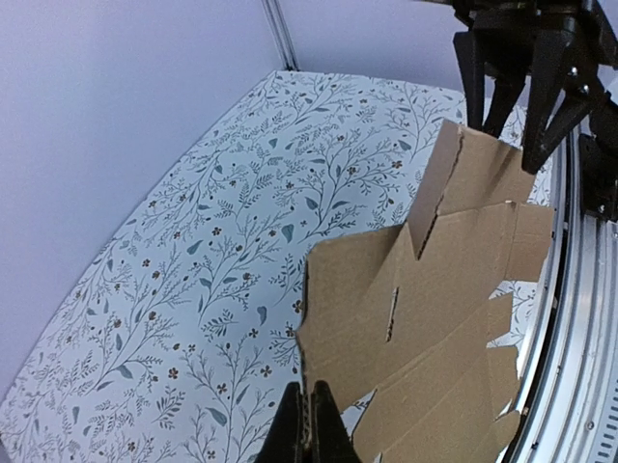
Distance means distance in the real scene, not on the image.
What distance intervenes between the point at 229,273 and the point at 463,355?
13.70 inches

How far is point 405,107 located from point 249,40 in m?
0.430

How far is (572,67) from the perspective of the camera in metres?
0.115

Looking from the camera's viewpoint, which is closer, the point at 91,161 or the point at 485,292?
the point at 485,292

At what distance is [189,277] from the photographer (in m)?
0.485

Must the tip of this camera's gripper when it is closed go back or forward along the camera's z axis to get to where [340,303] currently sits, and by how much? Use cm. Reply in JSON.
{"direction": "forward", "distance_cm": 2.4}

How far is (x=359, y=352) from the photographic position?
13.3cm

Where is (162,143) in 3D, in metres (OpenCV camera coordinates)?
(-0.303, -0.177, 0.638)

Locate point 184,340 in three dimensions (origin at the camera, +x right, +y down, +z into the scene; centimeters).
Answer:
(-16.9, 15.9, 41.9)

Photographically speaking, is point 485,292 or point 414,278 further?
point 485,292

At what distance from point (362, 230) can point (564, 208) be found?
324mm

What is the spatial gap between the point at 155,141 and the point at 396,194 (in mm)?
487

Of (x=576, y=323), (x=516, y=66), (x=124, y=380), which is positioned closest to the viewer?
(x=516, y=66)

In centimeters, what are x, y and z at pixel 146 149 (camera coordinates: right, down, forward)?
(-32.7, -15.7, 60.8)

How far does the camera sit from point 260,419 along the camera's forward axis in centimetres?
33.7

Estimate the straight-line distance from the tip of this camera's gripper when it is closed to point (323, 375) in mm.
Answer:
26

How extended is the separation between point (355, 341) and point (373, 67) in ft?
2.544

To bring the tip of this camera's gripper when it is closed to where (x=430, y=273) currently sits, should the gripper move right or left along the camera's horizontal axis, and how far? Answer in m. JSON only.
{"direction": "right", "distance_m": 0.062}

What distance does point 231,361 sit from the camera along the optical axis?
15.30 inches

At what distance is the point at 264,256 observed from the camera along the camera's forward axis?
0.474m

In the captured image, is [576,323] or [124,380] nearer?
[576,323]

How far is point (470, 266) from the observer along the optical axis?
0.183 m

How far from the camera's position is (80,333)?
0.467 m

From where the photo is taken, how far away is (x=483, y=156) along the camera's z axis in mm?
143

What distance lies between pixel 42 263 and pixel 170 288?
0.278m

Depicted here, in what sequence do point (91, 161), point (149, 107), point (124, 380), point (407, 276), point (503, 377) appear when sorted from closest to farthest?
point (407, 276), point (503, 377), point (124, 380), point (91, 161), point (149, 107)

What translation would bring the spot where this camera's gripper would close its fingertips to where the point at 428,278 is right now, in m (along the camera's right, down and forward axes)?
(0.061, -0.027, 0.063)
